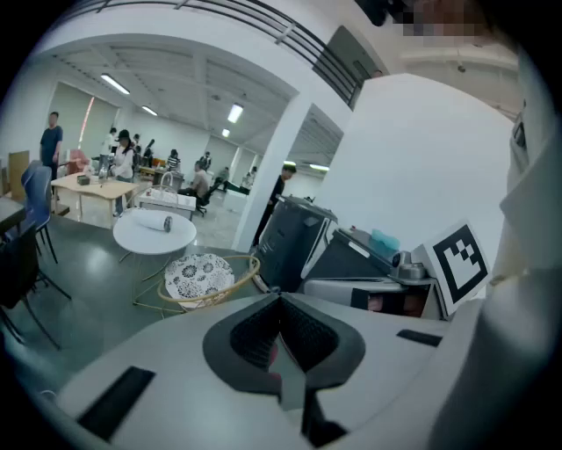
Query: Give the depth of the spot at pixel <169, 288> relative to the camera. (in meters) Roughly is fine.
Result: Approximately 0.5 m.
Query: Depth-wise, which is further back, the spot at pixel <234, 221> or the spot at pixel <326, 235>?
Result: The spot at pixel <234, 221>.
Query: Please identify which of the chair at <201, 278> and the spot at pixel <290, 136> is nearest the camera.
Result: The chair at <201, 278>.
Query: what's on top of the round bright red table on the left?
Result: the round table is white, not red
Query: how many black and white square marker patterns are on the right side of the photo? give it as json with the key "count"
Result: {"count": 1}
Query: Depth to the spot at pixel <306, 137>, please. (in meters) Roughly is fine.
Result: Approximately 3.1 m.
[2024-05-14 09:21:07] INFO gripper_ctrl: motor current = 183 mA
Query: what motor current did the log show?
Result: 183 mA
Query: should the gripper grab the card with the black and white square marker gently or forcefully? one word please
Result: gently
